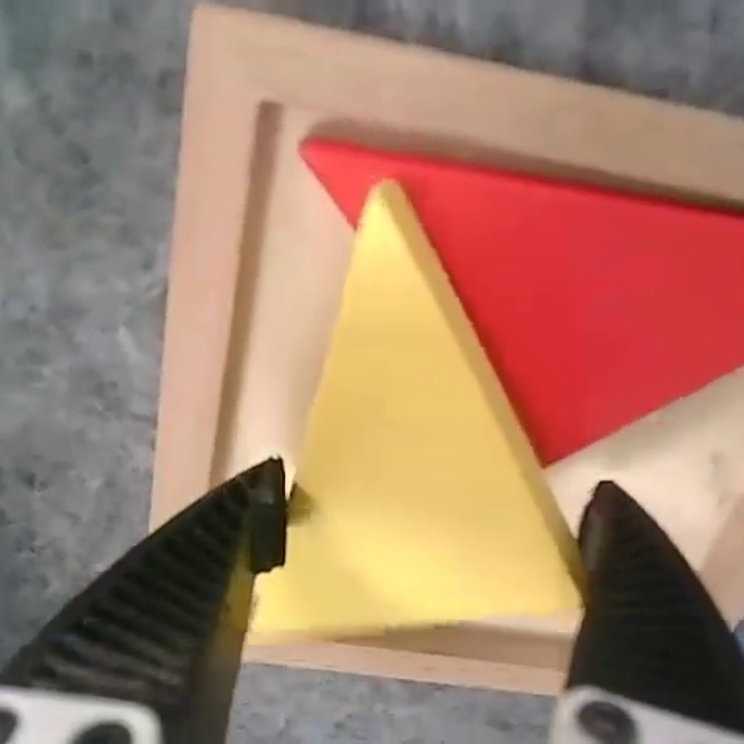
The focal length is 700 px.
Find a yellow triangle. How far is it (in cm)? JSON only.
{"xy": [433, 523], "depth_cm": 11.2}
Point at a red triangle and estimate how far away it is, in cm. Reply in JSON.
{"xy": [611, 303], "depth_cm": 10.8}
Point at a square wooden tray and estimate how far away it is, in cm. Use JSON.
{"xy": [729, 464], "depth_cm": 13.4}
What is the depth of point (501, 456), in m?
0.105
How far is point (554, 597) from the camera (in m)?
0.102
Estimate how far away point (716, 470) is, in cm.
13.5
